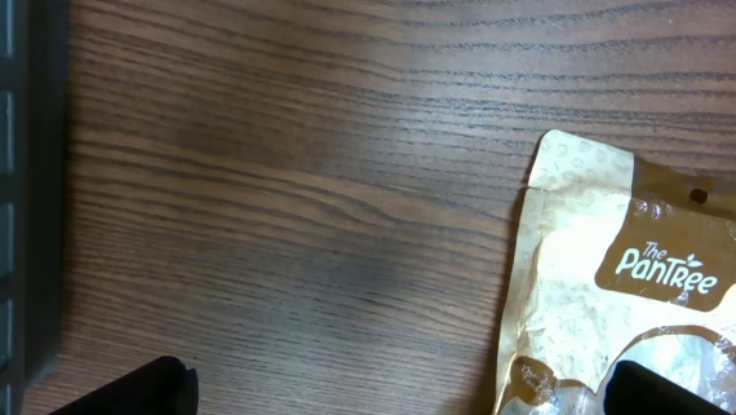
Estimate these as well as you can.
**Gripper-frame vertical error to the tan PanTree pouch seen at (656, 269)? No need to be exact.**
The TCP, moving up or down in the gripper's frame to center on the tan PanTree pouch seen at (656, 269), needs to go 3 cm down.

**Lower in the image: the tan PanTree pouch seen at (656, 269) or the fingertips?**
The fingertips are lower in the image.

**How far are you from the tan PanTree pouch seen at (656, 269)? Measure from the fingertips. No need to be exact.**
The fingertips are 16 cm from the tan PanTree pouch.

